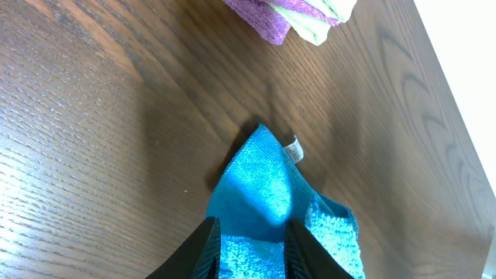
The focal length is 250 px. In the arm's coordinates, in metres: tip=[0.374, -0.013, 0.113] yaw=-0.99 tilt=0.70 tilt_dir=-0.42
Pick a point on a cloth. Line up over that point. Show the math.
Cloth: pixel (264, 194)
Where the gripper would land: (156, 169)
Gap right in the picture ≈ 0.078 m
Gap up in the picture ≈ -0.024 m
Picture right, in the arm's axes = (cos(yaw), sin(yaw)) = (cos(-0.99), sin(-0.99)) = (0.549, -0.836)
Picture up, in the arm's axes = (-sin(yaw), cos(yaw)) = (0.836, 0.549)
Move = gap right × picture right + gap up × picture up = 0.078 × (0.549, -0.836) + (-0.024) × (0.836, 0.549) = (0.023, -0.078) m
New position = tip + move = (0.374, -0.013) + (0.023, -0.078) = (0.397, -0.091) m
Length of the move = √(0.023² + (-0.078)²) = 0.081 m
Lined up before moving (within 0.02 m)? 0.081 ≥ 0.02, so no
